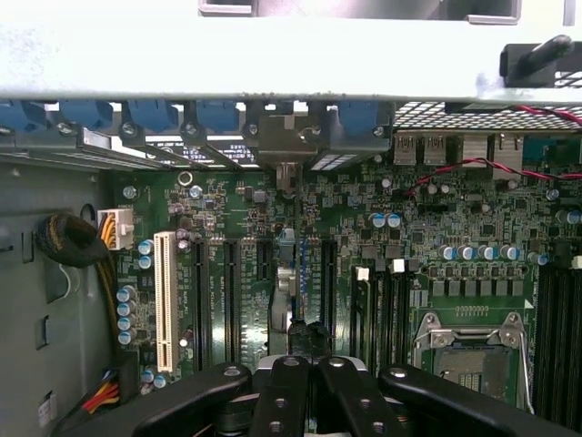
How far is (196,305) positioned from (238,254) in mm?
43

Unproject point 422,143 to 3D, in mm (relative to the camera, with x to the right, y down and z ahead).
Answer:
(79, -47, 213)

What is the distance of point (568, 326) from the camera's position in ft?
0.769

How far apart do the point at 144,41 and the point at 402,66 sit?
2.14 inches

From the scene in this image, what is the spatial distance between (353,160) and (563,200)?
0.166 m

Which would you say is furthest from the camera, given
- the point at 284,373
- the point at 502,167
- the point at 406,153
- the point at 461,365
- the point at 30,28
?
the point at 461,365

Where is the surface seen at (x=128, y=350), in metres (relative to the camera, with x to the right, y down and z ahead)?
(-0.104, 0.083, 0.230)

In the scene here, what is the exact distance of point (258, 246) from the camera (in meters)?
0.227

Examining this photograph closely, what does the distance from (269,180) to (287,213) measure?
0.93 inches

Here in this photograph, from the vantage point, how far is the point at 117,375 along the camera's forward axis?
0.211 m

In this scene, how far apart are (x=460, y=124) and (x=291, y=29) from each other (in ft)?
0.440

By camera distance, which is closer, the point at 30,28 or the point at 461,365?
the point at 30,28

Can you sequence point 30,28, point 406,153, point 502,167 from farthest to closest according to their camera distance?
point 406,153 > point 502,167 > point 30,28

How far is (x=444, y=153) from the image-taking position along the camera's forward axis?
0.693 feet

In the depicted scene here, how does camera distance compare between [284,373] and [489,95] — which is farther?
[284,373]

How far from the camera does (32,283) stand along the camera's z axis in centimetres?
16.4

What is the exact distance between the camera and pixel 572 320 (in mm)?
232

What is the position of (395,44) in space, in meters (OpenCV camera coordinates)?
(0.022, -0.038, 0.075)

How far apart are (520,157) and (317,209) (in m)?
0.119

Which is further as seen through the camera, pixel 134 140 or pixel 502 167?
pixel 502 167

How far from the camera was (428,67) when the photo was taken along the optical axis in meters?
0.076

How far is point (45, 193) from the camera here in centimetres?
17.2

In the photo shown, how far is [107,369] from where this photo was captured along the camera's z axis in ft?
0.694
